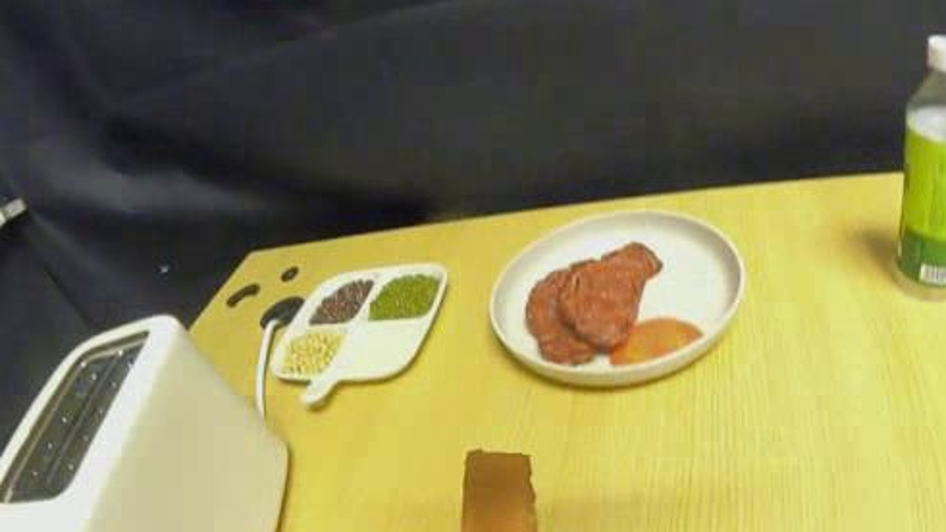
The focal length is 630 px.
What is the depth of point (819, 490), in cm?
32.1
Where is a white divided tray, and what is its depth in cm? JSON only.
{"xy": [376, 342], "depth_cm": 52.0}
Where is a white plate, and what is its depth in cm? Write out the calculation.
Location: (700, 280)
Endpoints: (492, 324), (745, 273)
Apparent size = sqrt((745 - 492)^2 + (324 - 273)^2) = 258 px
Real size: about 20.4 cm
Distance from the camera = focal length * real size / apparent size = 630 * 20.4 / 258 = 49.8 cm
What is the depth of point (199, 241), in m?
0.817
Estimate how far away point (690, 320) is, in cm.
45.7
